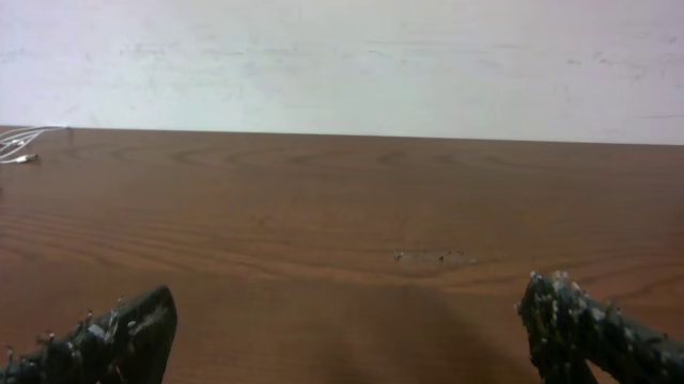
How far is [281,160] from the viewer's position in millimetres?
541

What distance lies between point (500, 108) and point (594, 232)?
0.256 meters

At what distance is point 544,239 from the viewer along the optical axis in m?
0.372

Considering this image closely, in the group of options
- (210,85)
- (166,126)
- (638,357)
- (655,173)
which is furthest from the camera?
(166,126)

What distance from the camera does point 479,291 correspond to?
1.024 ft

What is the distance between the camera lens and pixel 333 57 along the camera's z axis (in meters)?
0.552

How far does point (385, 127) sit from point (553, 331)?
1.768 feet

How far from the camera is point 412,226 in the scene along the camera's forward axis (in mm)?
394

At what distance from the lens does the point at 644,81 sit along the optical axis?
52.1 centimetres

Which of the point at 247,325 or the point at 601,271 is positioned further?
the point at 601,271

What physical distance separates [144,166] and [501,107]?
57.3 cm

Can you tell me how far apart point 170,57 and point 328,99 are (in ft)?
0.909

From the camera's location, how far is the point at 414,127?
1.952 ft

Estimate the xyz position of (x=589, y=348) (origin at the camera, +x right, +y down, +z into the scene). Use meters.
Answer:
(0.051, 0.032, 0.070)

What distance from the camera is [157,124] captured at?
648 mm

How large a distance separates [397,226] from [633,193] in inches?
12.70

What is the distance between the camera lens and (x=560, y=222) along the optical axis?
1.298 feet

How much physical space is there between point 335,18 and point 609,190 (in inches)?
17.85

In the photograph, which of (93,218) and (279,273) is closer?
(279,273)

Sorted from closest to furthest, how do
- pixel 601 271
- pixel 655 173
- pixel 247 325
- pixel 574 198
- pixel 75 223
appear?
pixel 247 325, pixel 601 271, pixel 75 223, pixel 574 198, pixel 655 173

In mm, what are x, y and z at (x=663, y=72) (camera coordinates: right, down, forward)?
(483, -177, 512)

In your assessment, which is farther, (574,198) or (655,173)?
(655,173)

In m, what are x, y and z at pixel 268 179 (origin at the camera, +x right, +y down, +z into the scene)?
(-0.098, -0.015, 0.490)
